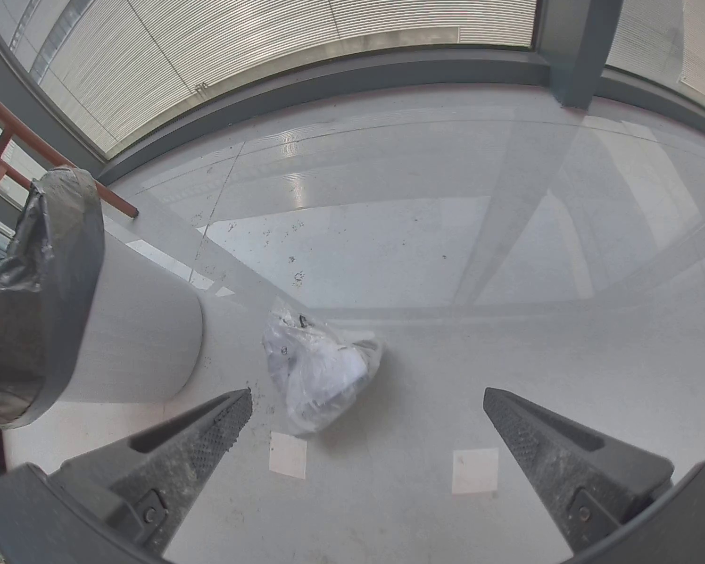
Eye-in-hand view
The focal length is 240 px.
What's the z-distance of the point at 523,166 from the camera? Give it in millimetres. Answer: 272 mm
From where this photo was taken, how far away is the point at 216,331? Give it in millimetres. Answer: 300 mm
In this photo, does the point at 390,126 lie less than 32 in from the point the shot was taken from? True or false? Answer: true
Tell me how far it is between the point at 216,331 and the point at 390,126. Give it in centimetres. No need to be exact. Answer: 41 cm
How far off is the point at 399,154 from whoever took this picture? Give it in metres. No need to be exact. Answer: 0.33 m
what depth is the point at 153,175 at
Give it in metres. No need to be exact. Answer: 0.54 m
